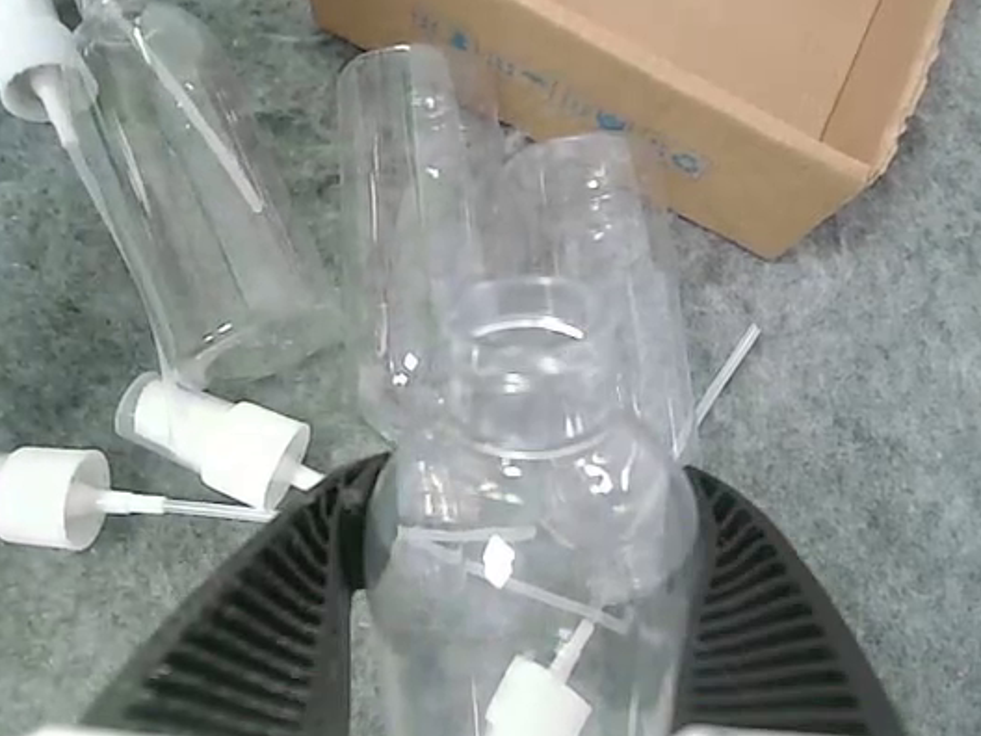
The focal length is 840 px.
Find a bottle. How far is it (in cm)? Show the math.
Location: (530, 551)
Edges: (366, 537), (695, 537)
Apparent size = 695 - 366 = 329 px
Physical size ≈ 4.7 cm
Distance = focal length × physical size / apparent size = 840 × 4.7 / 329 = 12.0 cm
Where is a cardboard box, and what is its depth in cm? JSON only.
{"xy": [757, 39], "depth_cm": 27.0}
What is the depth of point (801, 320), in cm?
24.3
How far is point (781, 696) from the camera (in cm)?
8.6
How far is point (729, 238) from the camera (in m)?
0.244
